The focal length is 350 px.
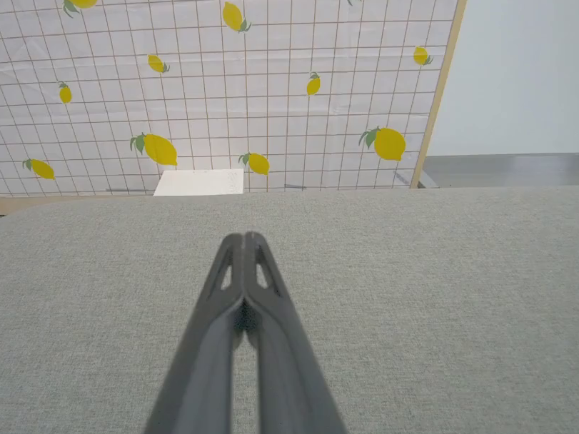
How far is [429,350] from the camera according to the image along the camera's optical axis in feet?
0.819

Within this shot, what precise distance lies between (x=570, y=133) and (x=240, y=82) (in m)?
1.048

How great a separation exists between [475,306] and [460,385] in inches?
2.91

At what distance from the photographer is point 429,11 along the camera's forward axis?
2.546ft

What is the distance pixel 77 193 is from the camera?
91.7 cm

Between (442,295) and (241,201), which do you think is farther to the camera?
(241,201)

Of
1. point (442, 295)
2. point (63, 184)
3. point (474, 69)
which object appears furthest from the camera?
point (474, 69)

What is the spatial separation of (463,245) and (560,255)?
0.081 meters

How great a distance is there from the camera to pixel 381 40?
79.6 centimetres

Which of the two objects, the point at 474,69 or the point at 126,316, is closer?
the point at 126,316

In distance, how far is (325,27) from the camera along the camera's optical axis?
0.767 meters

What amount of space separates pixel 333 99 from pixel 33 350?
2.592 ft

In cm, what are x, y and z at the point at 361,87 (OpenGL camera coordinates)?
(16.5, 30.4, -85.0)

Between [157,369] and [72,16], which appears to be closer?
[157,369]

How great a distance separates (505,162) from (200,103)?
99.2 centimetres

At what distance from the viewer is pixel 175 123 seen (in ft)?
2.773

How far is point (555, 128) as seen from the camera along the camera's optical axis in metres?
1.175

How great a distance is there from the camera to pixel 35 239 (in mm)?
344

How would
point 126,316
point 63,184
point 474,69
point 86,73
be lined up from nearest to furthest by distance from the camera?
point 126,316
point 86,73
point 63,184
point 474,69

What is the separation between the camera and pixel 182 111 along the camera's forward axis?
0.830m

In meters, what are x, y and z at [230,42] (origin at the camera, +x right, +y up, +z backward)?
(-0.128, 0.386, -0.756)

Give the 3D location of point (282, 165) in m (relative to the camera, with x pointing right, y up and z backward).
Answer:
(-0.021, 0.138, -0.944)

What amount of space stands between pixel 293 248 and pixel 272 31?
1.988 ft
